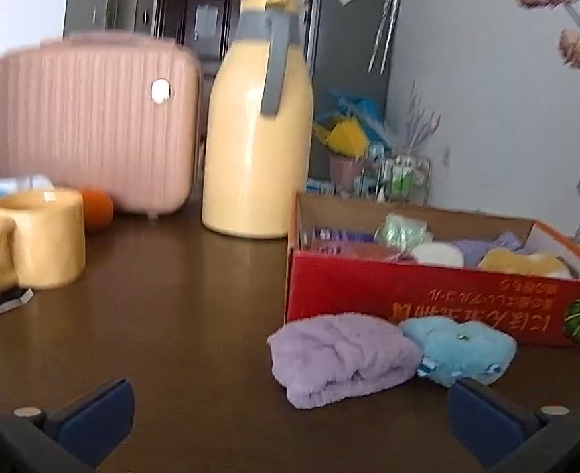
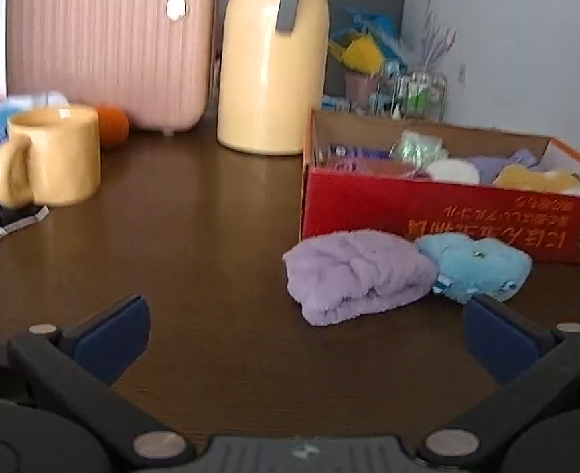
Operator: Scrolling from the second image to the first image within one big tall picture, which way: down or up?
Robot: Up
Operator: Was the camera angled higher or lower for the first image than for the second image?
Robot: Higher
